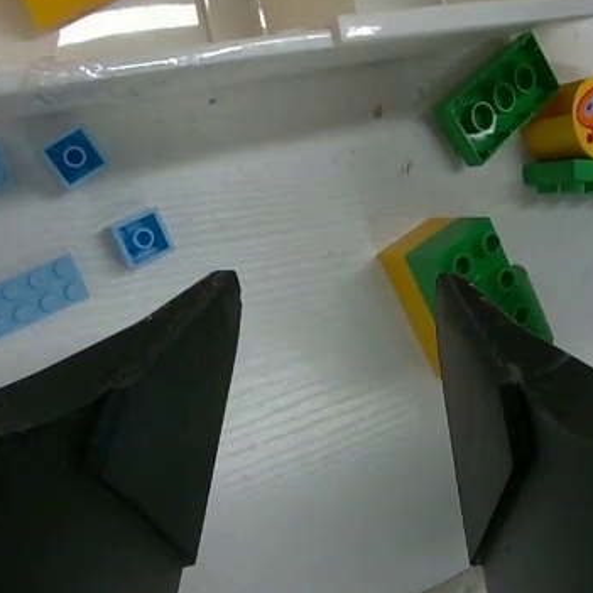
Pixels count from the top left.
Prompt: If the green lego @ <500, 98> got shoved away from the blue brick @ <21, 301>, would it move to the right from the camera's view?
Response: Yes.

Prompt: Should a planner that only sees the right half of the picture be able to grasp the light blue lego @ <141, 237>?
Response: No.

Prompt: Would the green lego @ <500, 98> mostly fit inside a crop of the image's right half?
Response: Yes.

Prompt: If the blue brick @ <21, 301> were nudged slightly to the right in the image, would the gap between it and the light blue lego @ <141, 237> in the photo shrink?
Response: Yes.

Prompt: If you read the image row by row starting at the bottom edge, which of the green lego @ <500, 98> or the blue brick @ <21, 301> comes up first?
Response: The blue brick.

